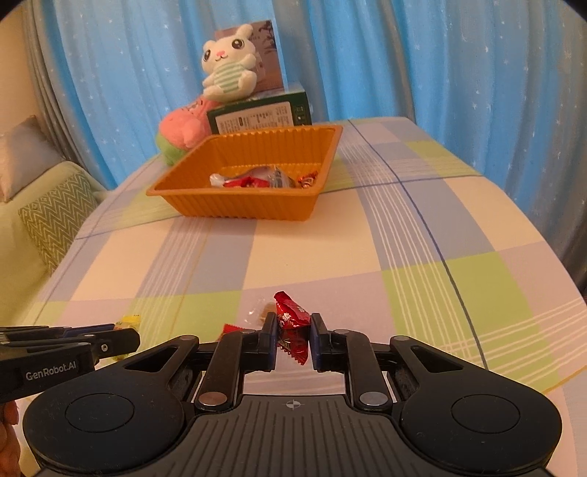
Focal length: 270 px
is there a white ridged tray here No.
Find the orange tray and give the pixel. It may not be in the frame, in which case answer "None". (234, 205)
